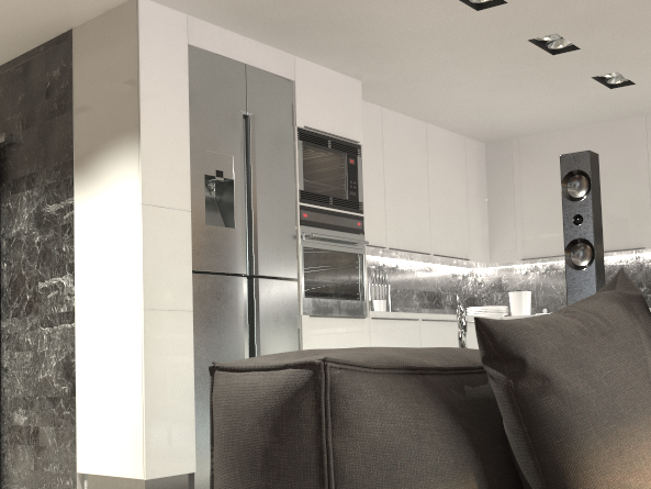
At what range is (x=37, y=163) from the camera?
5.47 meters

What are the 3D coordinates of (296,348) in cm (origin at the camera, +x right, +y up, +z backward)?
(-16, -60, -556)

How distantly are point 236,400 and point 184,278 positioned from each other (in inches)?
140

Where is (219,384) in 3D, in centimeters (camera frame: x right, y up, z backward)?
(-16, -21, -143)

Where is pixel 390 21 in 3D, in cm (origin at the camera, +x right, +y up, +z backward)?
(35, 120, -526)

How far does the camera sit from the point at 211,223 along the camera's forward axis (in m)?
5.21

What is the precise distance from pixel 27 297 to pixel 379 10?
2.50 m

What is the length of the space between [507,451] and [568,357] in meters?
0.17

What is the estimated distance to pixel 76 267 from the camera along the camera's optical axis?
16.8 ft

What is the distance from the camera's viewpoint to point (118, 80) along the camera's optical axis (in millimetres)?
4928

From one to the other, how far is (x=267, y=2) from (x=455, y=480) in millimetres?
3974

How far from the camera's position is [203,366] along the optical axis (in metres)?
4.95

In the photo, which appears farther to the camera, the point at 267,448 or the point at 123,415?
the point at 123,415

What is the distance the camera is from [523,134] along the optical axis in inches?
313

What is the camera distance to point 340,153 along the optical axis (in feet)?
20.0

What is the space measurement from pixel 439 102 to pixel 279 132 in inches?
67.9

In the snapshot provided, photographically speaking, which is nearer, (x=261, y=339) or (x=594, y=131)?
(x=261, y=339)

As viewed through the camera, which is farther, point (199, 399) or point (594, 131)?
point (594, 131)

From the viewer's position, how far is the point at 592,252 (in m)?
2.80

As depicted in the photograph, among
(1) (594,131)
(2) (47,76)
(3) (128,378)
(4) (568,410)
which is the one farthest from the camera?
(1) (594,131)

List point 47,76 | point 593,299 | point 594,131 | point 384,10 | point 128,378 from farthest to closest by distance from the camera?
point 594,131 → point 47,76 → point 384,10 → point 128,378 → point 593,299

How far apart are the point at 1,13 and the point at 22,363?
1889 millimetres

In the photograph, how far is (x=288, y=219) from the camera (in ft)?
18.4
